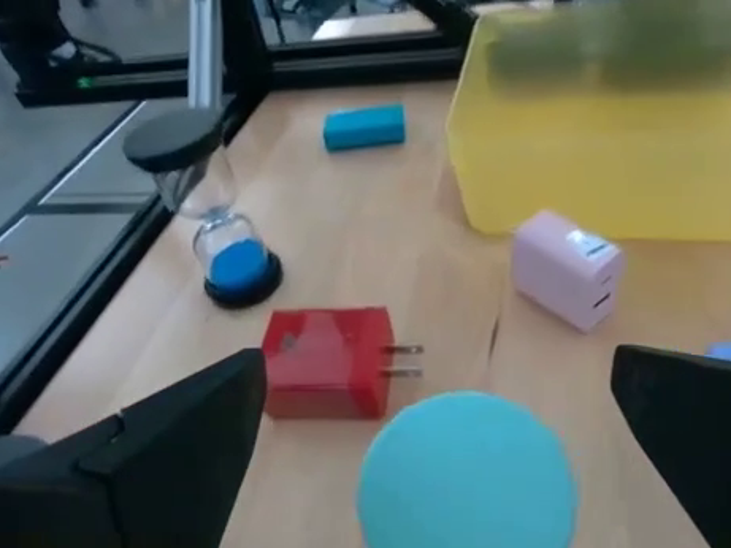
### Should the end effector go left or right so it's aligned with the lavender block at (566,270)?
Right.

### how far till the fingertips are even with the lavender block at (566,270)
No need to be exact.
12 cm.

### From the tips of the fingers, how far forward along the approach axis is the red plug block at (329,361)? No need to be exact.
10 cm.

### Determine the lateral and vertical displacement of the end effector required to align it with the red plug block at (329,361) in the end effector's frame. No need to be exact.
Left 4 cm, then down 5 cm.

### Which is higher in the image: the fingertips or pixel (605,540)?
The fingertips.

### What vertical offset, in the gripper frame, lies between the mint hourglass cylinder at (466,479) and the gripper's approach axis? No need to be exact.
Down 2 cm.

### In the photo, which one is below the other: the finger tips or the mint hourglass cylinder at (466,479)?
The mint hourglass cylinder at (466,479).

